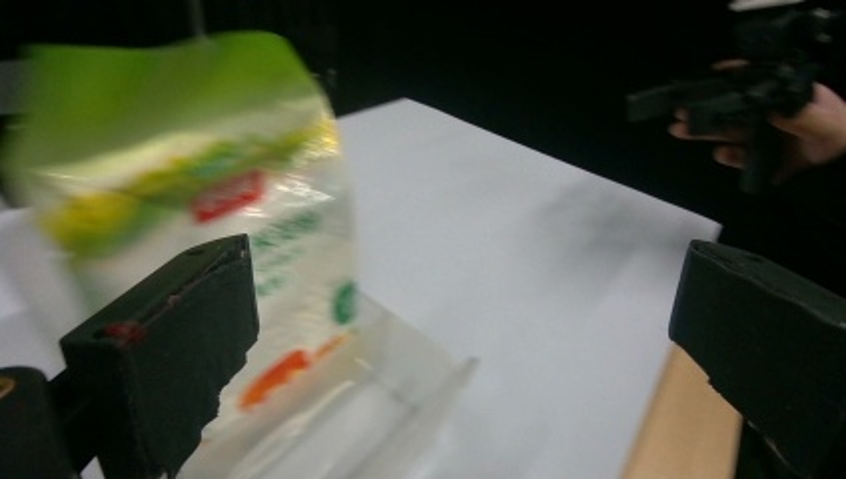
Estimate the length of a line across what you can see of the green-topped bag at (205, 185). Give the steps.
True span ≈ 12.6 cm
Edge pixels: (76, 276), (325, 102)
Apparent span = √((325 - 76)² + (276 - 102)²) = 304 px
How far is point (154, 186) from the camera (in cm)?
15.0
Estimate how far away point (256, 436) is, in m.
0.223
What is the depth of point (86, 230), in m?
0.135
